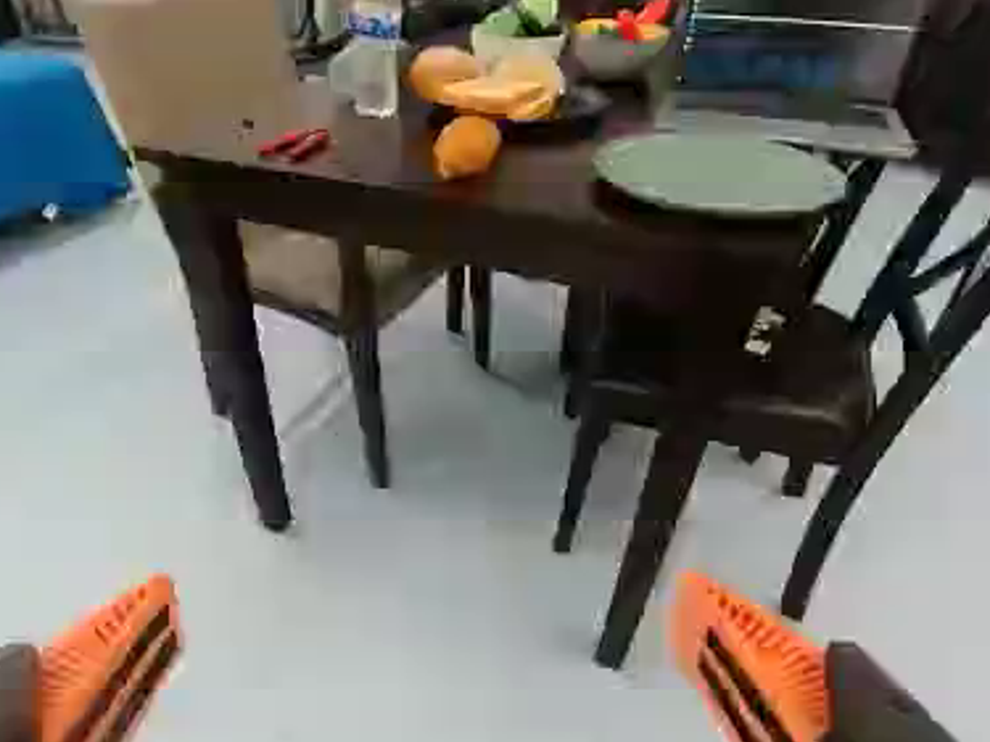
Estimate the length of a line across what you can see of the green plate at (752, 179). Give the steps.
Real size: about 24.3 cm
Endpoints: (594, 170), (842, 185)
Size in the image = sqrt((842 - 594)^2 + (185 - 170)^2) = 248 px
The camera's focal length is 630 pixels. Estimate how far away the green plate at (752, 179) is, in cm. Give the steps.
Distance = focal length * real size / size in the image = 630 * 24.3 / 248 = 61.7 cm
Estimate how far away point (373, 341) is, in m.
1.076
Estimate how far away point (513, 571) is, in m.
1.123
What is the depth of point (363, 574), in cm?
112.5
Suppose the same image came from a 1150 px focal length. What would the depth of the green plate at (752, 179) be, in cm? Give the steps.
Distance = focal length * real size / size in the image = 1150 * 24.3 / 248 = 112.7 cm
